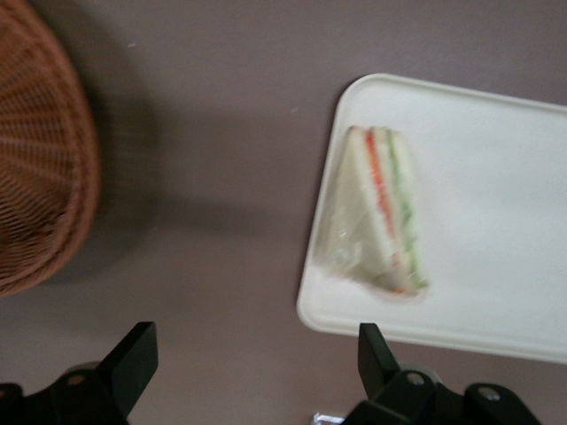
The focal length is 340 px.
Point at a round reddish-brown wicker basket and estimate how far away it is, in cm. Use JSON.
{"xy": [50, 173], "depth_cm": 31.5}
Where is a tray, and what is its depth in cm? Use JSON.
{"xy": [489, 152], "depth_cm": 32.1}
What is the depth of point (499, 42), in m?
0.29
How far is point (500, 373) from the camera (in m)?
0.41
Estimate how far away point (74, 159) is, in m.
0.26
